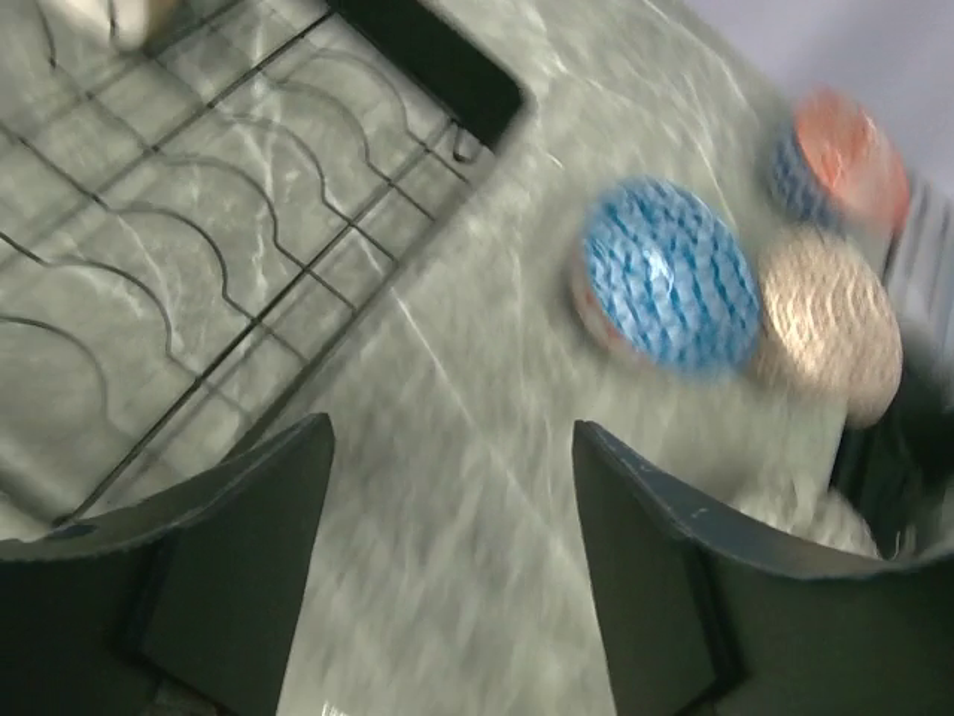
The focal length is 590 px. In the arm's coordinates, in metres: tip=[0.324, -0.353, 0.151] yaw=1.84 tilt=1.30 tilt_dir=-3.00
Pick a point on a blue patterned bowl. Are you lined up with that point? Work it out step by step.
Blue patterned bowl: pixel (664, 284)
Going straight down, the gripper lands at: (334, 505)
Error right in the image ≈ 0.157 m
Error up in the image ≈ 0.124 m
Image right, in the arm's axes = (cos(yaw), sin(yaw)) = (cos(1.84), sin(1.84)) = (-0.266, 0.964)
Image up, in the arm's axes = (-sin(yaw), cos(yaw)) = (-0.964, -0.266)
Move = error right · image right + error up · image up = 0.157 · (-0.266, 0.964) + 0.124 · (-0.964, -0.266) = (-0.161, 0.118) m
Target = tip + move = (0.324, -0.353) + (-0.161, 0.118) = (0.163, -0.235) m
Length of the move = √((-0.161)² + 0.118²) = 0.200 m
Lined up (within 0.02 m)? 0.200 ≥ 0.02, so no
